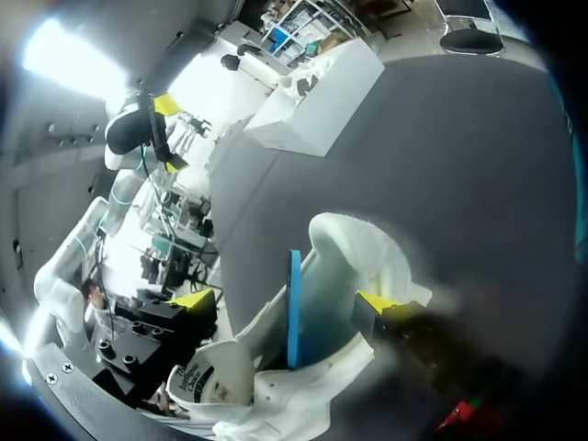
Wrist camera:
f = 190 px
Is pixel (241, 329) or pixel (249, 220) the nearer one?
=> pixel (241, 329)
Give me the depth of pixel (210, 265). Report lengths in cm.
=> 191.7
How far back from the lens is pixel (254, 267)? Report lengths in cm.
=> 36.9
Along the viewing direction, how far away is pixel (125, 166)? Report lengths in cm.
=> 34.1
